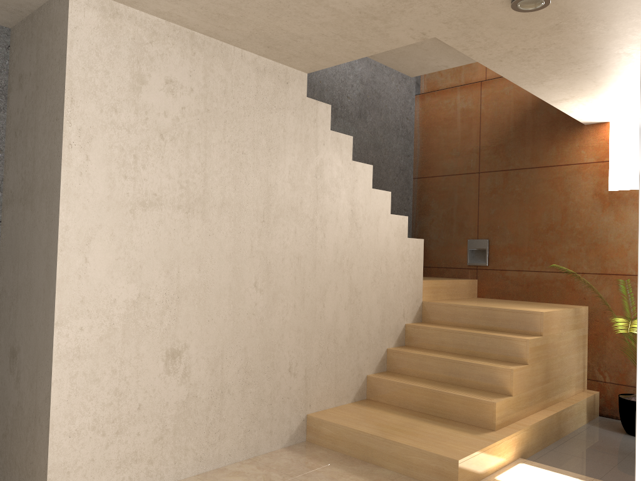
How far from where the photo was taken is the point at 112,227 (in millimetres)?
2775

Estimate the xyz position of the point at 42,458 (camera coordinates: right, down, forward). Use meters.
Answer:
(-1.30, 1.02, 2.59)

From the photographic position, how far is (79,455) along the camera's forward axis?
8.71ft

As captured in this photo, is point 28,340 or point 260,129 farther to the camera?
point 260,129

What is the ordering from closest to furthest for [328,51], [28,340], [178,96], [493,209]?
[28,340] < [178,96] < [328,51] < [493,209]

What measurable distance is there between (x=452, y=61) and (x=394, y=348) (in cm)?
230

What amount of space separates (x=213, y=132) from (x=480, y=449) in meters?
2.39

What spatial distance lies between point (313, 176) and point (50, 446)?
2.24 m

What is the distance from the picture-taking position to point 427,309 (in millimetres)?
4786

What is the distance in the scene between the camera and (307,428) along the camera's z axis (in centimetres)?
377

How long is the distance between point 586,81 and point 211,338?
299 cm

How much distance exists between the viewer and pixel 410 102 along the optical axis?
241 inches

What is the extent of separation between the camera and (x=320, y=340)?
153 inches

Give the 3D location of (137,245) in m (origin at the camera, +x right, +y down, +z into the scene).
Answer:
(-0.95, 0.02, 2.87)

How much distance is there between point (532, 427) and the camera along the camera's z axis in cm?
372

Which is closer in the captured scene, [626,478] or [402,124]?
[626,478]

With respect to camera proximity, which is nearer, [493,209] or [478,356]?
[478,356]

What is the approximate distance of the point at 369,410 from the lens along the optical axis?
3934mm

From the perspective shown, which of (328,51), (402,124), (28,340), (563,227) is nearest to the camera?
(28,340)

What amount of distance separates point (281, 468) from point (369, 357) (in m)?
1.25

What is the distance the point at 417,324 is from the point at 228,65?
8.41ft

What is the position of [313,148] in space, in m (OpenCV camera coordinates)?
(-0.05, -0.64, 3.83)

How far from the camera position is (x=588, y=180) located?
4.89 m
